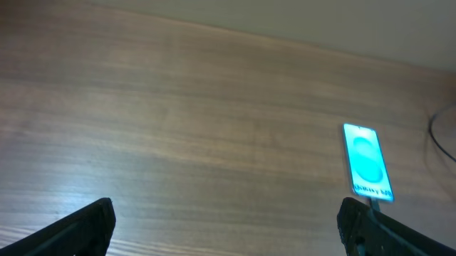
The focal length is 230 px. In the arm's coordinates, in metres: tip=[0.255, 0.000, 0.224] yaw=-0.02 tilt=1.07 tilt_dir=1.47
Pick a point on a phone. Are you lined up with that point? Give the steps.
Phone: at (371, 184)
Going straight down, the gripper lands: below the image
Gap right in the image ≈ 0.281 m
Gap up in the image ≈ 0.118 m
Image right, in the arm's axes = (cos(yaw), sin(yaw)) = (cos(-0.02), sin(-0.02)) = (1.000, -0.020)
Image up, in the arm's axes = (-sin(yaw), cos(yaw)) = (0.020, 1.000)
Move = gap right × image right + gap up × image up = 0.281 × (1.000, -0.020) + 0.118 × (0.020, 1.000) = (0.283, 0.112) m
New position = tip + move = (0.255, 0.000) + (0.283, 0.112) = (0.538, 0.112) m
Distance to move = √(0.283² + 0.112²) = 0.304 m
Lined up (within 0.02 m)? 0.304 ≥ 0.02, so no
